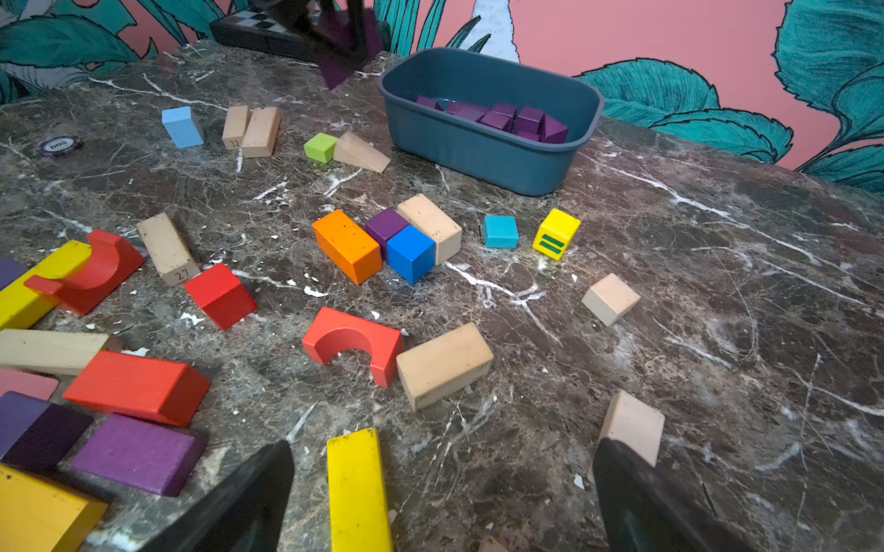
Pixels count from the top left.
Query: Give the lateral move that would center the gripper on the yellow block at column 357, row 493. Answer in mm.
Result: 45 millimeters left
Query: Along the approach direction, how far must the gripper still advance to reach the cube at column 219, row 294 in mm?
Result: 134 millimeters
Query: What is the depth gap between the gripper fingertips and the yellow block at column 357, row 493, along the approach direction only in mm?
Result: 42 millimeters
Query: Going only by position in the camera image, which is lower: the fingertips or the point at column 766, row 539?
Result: the point at column 766, row 539
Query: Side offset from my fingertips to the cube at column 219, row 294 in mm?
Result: 160 millimeters left
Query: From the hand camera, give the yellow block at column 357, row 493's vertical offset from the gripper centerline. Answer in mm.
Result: 86 millimeters down
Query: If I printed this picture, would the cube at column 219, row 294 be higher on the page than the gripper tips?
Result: yes
